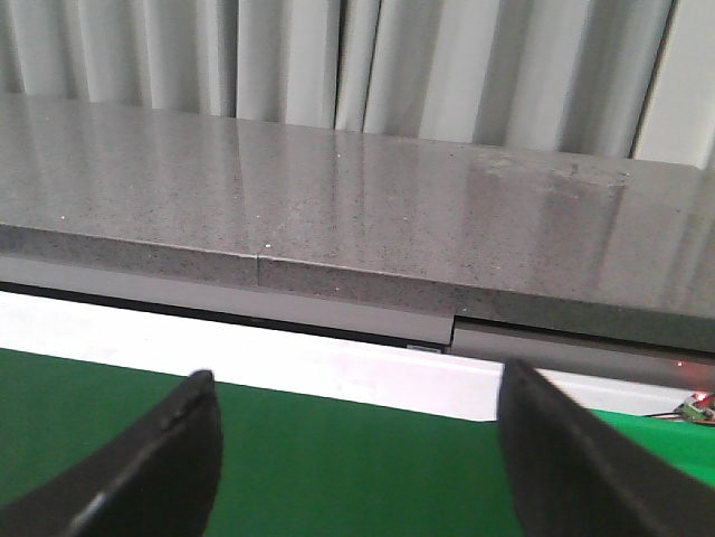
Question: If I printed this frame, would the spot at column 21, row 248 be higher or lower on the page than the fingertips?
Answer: In the frame, the spot at column 21, row 248 appears higher than the fingertips.

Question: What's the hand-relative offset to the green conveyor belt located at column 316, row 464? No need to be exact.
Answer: 3 cm to the left, 20 cm down and 21 cm forward, gripper frame.

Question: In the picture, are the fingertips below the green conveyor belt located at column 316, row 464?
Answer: No.

